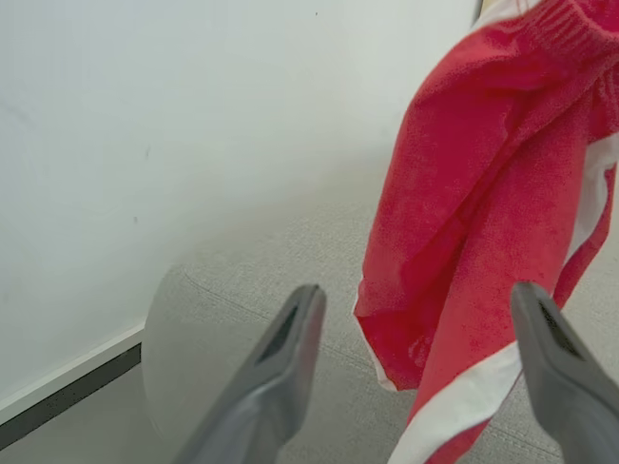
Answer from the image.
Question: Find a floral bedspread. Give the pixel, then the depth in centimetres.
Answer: No floral bedspread visible.

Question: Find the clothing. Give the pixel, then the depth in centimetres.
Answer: column 484, row 183, 18 centimeters

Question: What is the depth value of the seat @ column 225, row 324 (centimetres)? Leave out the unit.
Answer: 47

